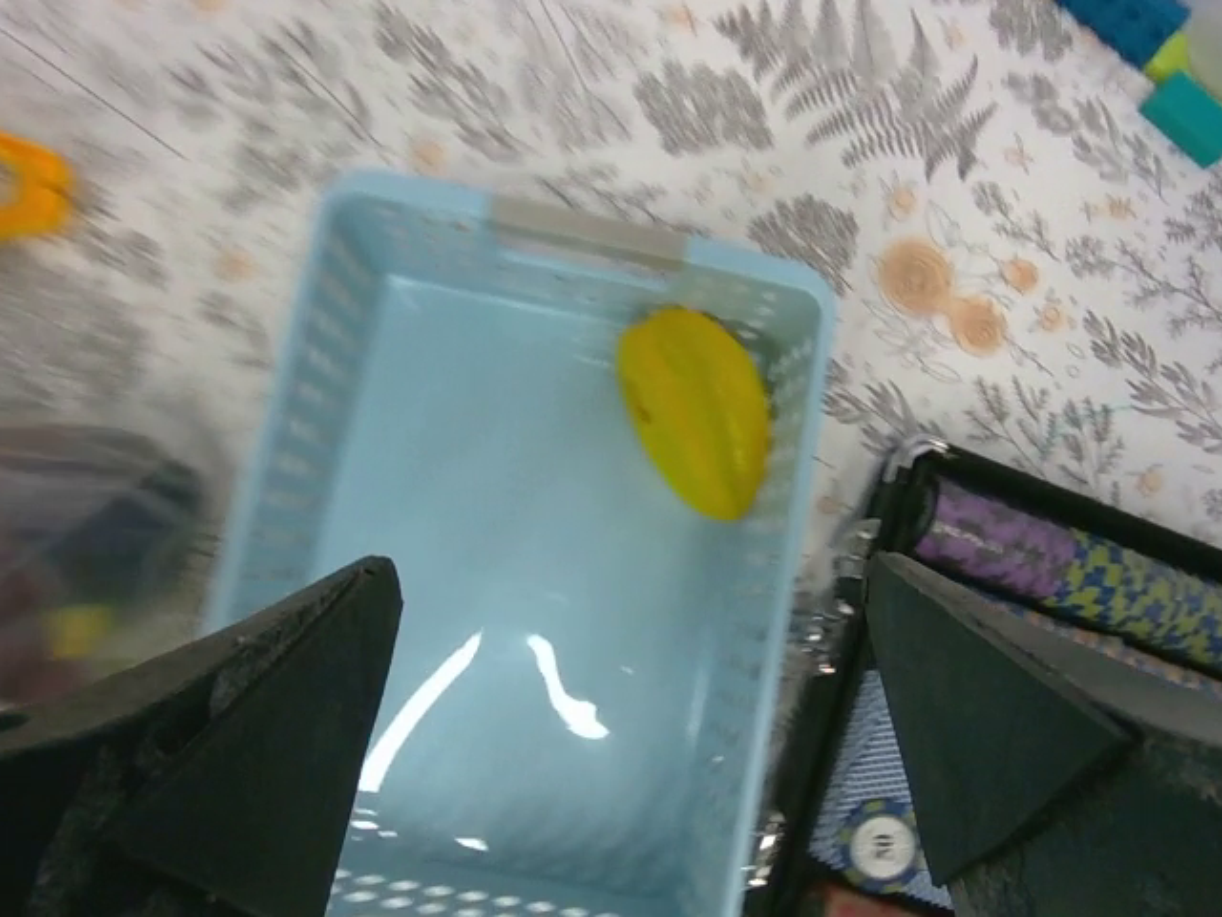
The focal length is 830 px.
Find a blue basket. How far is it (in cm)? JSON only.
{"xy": [562, 788], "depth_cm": 38.3}
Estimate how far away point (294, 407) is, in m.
0.321
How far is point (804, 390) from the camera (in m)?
0.337
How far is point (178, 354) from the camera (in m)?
0.392
